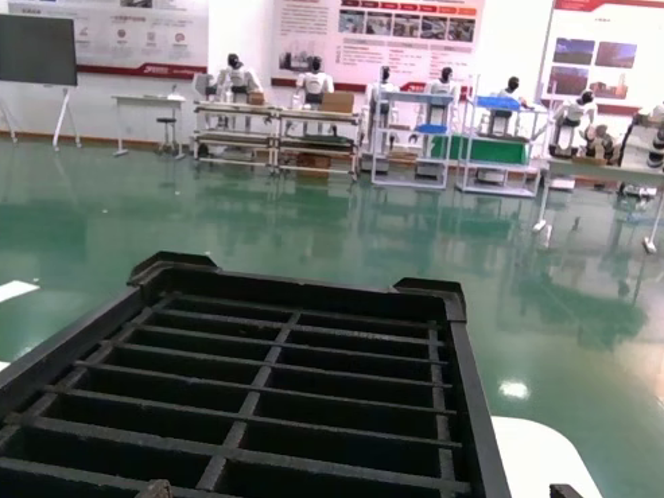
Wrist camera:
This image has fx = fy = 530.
**Question:** Quick check: how far is the black container at (x=296, y=413) from the spot at (x=660, y=311)? I need it in feet.
**Answer:** ~11.5 ft

**Question:** Report the depth value at the black container at (x=296, y=413). I need it in feet.
**Answer:** ~1.3 ft

**Question:** I'd like the distance from the camera to the spot at (x=660, y=311). I need it in feet.
**Answer:** ~10.5 ft

**Question:** Please report the distance between the lens and the spot at (x=388, y=170). I need it in feet.
**Answer:** ~20.9 ft

